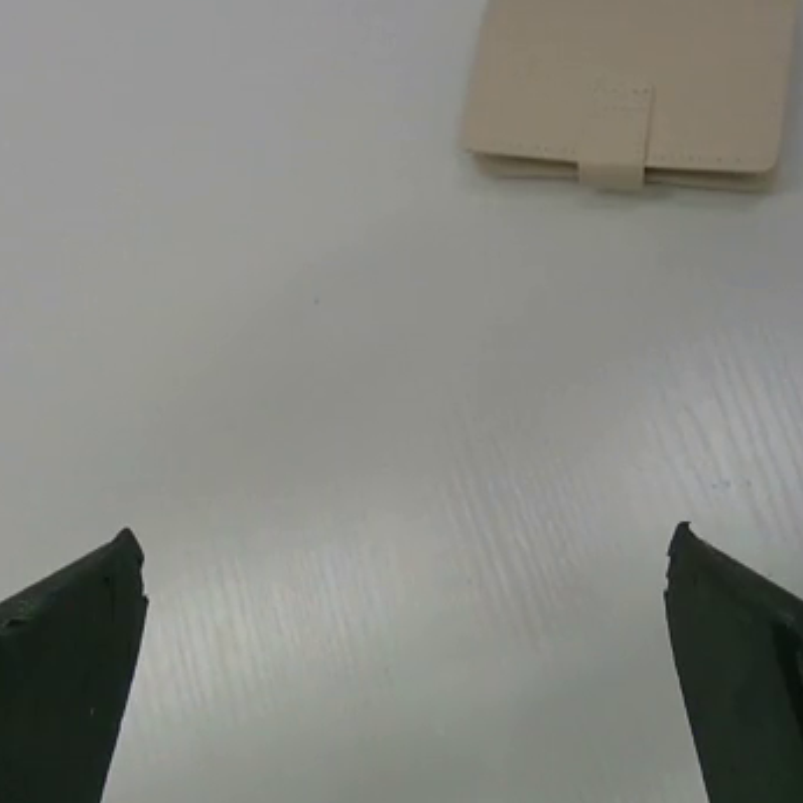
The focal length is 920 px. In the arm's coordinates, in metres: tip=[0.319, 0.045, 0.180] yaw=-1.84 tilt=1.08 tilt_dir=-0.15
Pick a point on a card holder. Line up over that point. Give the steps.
Card holder: pixel (622, 87)
Spot straight below the gripper: (527, 592)
Offset right in the picture ~ 0.039 m
Offset up in the picture ~ 0.164 m
Picture right, in the arm's axes = (cos(yaw), sin(yaw)) = (cos(-1.84), sin(-1.84)) = (-0.266, -0.964)
Picture up, in the arm's axes = (-sin(yaw), cos(yaw)) = (0.964, -0.266)
Move = offset right * picture right + offset up * picture up = 0.039 * (-0.266, -0.964) + 0.164 * (0.964, -0.266) = (0.148, -0.081) m
Goal = tip + move = (0.319, 0.045) + (0.148, -0.081) = (0.467, -0.036) m
Length of the move = sqrt(0.148**2 + (-0.081)**2) = 0.169 m
Lined up already (within 0.02 m)? 0.169 >= 0.02, so no
